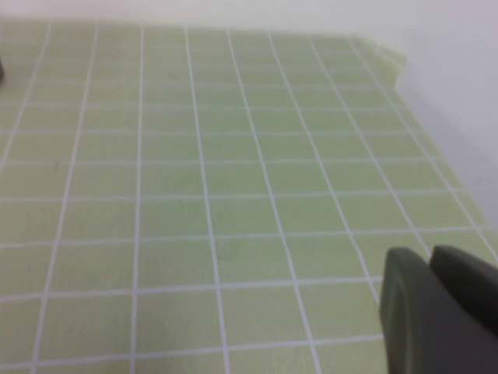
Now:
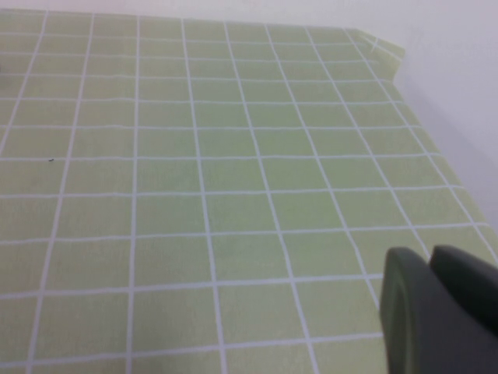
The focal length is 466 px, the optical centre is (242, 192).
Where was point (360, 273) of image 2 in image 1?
[363, 275]
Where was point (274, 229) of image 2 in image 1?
[277, 232]
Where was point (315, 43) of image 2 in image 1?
[317, 49]
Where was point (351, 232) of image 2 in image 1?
[354, 235]
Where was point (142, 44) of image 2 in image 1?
[145, 51]
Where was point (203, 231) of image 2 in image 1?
[206, 234]
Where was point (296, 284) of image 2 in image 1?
[300, 286]
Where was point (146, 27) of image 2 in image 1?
[150, 35]
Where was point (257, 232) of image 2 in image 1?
[260, 235]
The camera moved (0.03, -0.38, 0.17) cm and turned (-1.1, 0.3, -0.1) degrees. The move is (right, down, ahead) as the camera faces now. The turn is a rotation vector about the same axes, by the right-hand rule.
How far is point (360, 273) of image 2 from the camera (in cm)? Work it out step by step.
In image 1: (363, 275)
Lens distortion: small
Without the rotation = (363, 275) rotated by (1.1, -0.3, 0.1) degrees = (360, 266)
Disparity in y = 266 − 273 = -7 px, too small to triangulate
Depth by eye ≈ 29.8 cm
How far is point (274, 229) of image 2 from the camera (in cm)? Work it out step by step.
In image 1: (277, 232)
Lens distortion: small
Without the rotation = (277, 232) rotated by (1.1, -0.3, 0.1) degrees = (274, 223)
Disparity in y = 223 − 229 = -6 px, too small to triangulate
Depth by eye ≈ 31.7 cm
